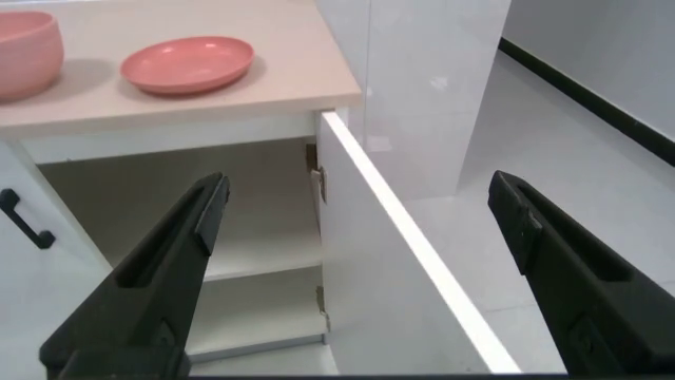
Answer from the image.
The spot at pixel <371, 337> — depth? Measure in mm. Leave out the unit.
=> 440
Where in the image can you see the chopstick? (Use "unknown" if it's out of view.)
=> unknown
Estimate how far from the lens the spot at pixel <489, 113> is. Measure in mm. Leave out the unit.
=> 1716
